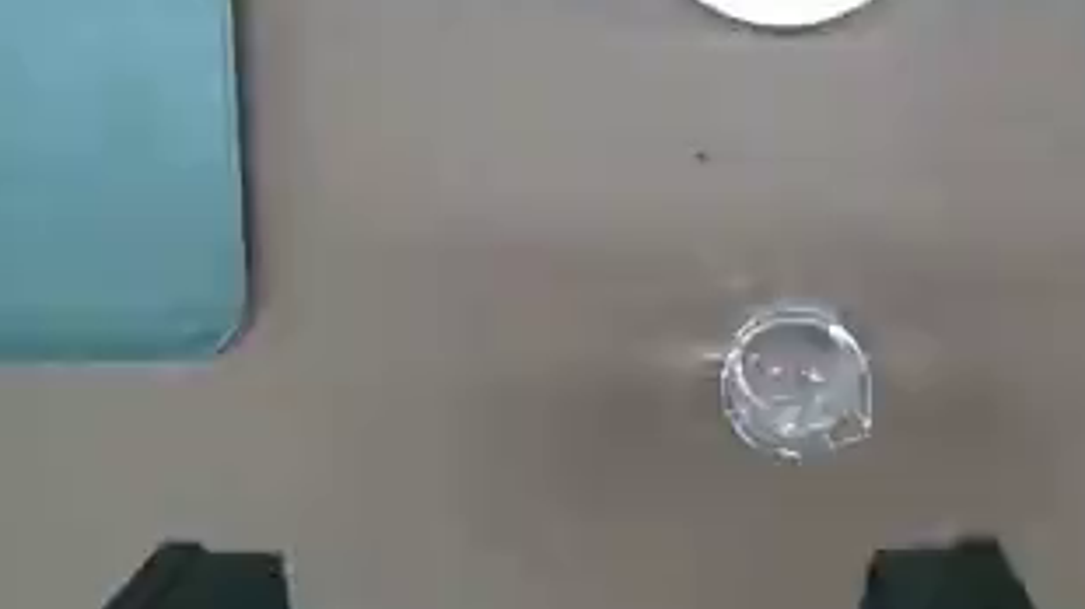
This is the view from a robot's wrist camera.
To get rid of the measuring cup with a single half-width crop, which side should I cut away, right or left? right
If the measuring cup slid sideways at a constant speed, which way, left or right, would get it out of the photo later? left
